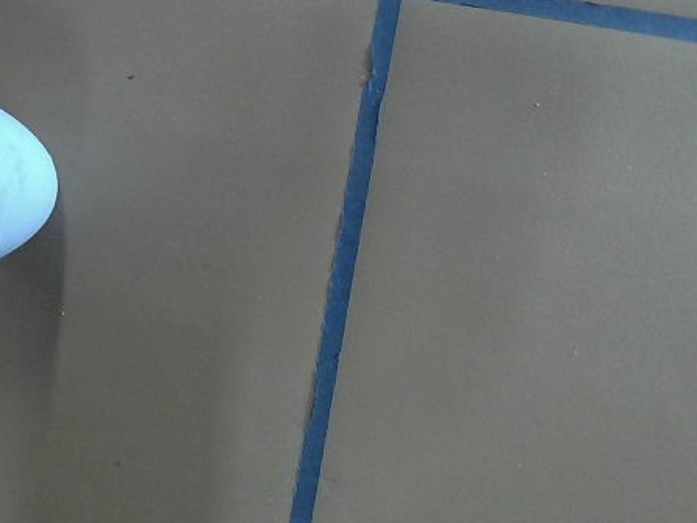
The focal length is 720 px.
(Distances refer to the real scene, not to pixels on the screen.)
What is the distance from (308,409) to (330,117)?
0.133 metres

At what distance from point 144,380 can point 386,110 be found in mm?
165

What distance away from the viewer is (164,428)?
13.03 inches

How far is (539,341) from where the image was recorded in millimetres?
334

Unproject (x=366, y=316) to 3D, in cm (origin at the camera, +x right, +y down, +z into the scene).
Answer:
(0.8, 2.5, 33.0)

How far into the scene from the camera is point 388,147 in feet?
1.065

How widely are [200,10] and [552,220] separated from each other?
18.4cm

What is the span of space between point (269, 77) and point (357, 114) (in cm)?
4.3

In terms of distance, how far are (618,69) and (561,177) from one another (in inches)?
2.12

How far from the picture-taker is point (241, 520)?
335mm

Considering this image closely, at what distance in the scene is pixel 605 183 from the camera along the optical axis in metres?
0.330

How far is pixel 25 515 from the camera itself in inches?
13.05

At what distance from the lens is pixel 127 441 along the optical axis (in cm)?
33.1

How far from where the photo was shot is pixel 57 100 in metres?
0.317

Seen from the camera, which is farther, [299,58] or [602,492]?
[602,492]

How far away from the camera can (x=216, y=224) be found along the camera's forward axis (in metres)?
0.324

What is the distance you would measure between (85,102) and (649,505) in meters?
0.314

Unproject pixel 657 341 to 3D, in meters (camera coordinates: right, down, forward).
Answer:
(0.138, 0.036, 0.336)

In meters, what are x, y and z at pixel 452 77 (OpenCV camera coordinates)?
(0.046, -0.083, 0.323)
